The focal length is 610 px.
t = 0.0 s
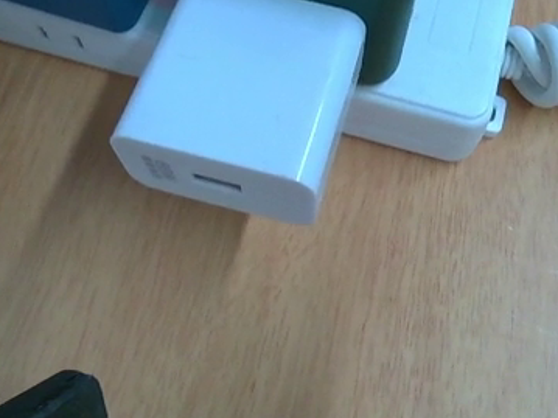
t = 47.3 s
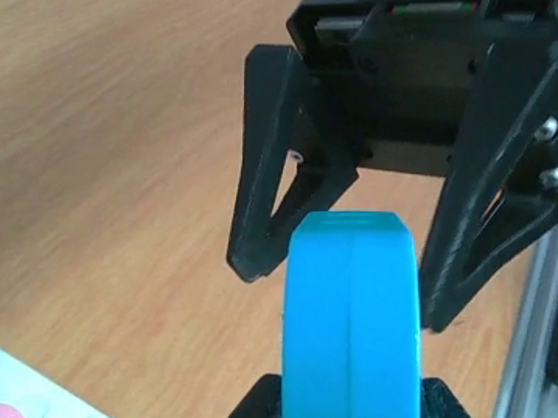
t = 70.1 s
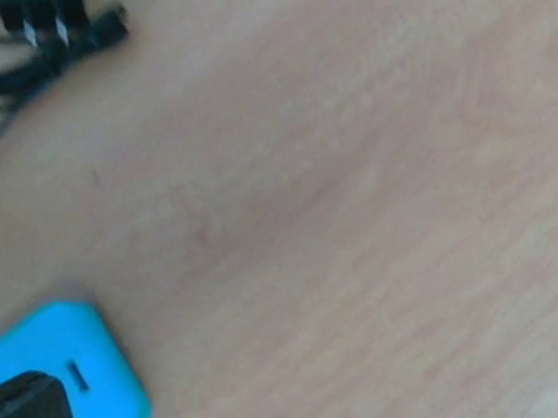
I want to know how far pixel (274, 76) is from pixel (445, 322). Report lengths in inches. 5.0
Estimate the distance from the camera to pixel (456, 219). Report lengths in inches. 9.5
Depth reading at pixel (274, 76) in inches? 10.6
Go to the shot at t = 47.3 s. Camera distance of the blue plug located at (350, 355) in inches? 3.0
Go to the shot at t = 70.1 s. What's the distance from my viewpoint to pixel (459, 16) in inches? 10.0
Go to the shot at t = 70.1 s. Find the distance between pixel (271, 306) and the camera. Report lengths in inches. 10.0
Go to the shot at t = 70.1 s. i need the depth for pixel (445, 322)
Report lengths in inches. 9.3
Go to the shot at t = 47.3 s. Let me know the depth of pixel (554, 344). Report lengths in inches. 20.0
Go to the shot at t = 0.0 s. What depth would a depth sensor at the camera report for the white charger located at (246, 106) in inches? 5.7
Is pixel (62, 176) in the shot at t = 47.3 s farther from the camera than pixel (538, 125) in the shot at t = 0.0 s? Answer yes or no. Yes.
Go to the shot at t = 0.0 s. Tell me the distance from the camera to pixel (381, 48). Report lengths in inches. 6.5
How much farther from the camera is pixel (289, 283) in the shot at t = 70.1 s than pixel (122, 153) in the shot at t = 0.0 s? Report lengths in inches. 4.1
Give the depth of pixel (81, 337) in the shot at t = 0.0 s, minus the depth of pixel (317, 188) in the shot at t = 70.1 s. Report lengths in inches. -2.6
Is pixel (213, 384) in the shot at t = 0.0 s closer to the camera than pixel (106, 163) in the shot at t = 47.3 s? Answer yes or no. Yes.
